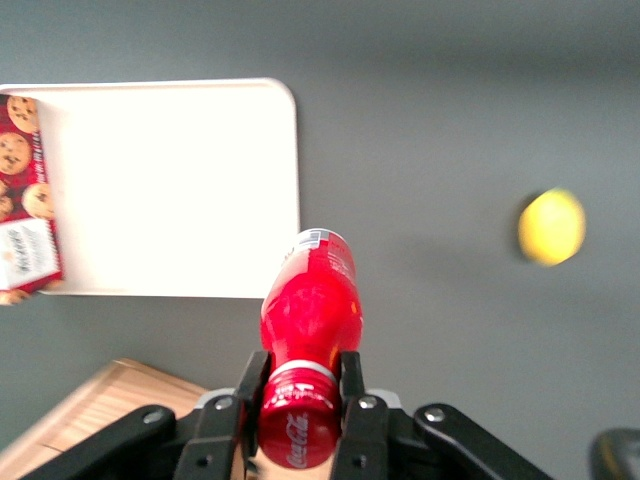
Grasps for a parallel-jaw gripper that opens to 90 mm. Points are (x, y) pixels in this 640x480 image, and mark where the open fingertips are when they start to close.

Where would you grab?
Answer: [[507, 232], [583, 220]]

